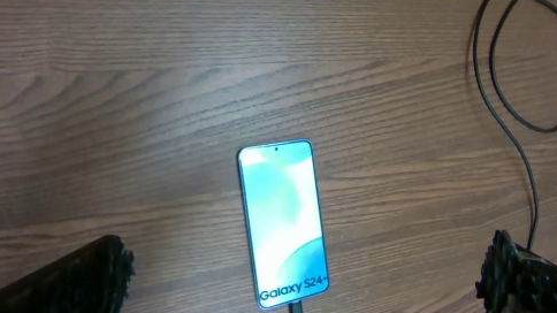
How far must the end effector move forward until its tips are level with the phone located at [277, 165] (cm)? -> Approx. 24.3 cm
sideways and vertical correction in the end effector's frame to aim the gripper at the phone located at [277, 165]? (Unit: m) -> 0.034 m left and 0.126 m down
